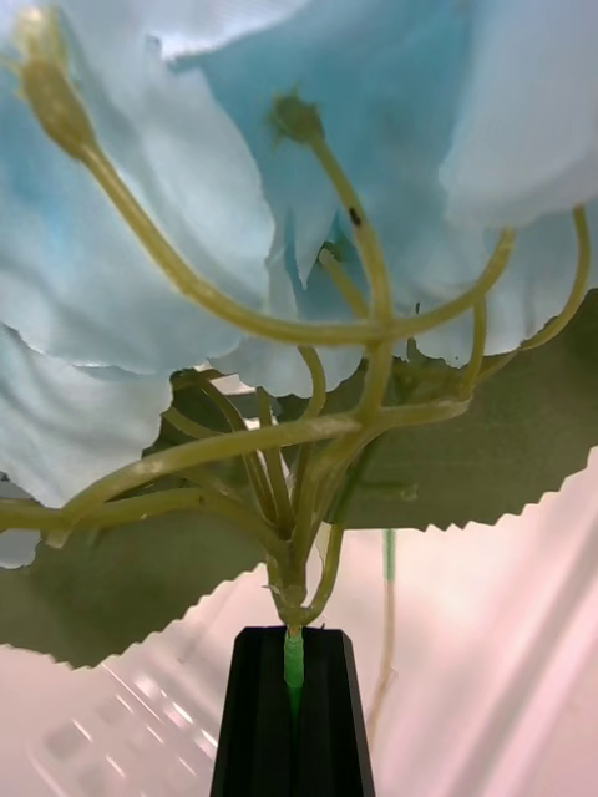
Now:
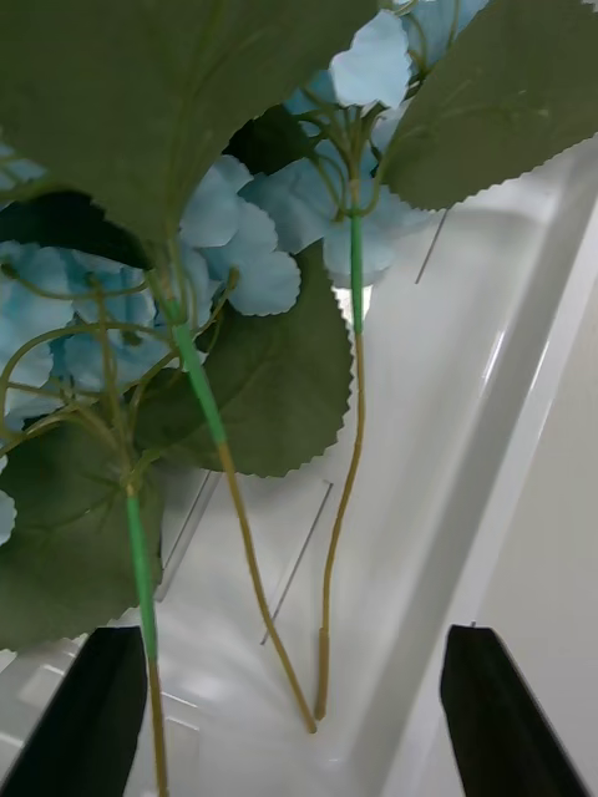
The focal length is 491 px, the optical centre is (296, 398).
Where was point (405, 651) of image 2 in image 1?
out of view
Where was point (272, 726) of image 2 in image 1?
out of view
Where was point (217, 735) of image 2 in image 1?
out of view
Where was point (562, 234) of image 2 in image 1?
out of view
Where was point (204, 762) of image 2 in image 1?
out of view
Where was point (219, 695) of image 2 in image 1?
out of view
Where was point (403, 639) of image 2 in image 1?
out of view
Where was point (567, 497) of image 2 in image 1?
out of view
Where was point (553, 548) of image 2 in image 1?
out of view
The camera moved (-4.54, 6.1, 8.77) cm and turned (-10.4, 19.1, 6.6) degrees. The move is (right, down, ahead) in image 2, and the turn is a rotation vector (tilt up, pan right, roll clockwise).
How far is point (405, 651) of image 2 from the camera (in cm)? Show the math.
Match in image 1: out of view, so can't triangulate
Depth by eye: about 20.4 cm
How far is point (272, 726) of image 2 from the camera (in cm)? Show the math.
Match in image 1: out of view, so can't triangulate
Depth by eye: about 19.5 cm
